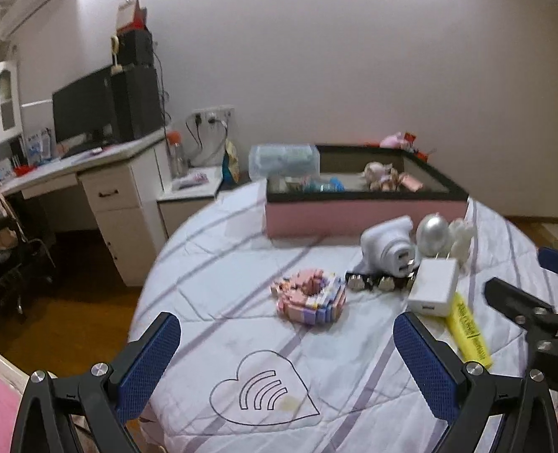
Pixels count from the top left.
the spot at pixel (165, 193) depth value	1193 mm
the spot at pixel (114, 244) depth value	1091 mm
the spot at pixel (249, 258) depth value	277 mm
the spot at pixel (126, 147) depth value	903 mm
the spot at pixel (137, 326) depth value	199 mm
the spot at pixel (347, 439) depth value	112 mm
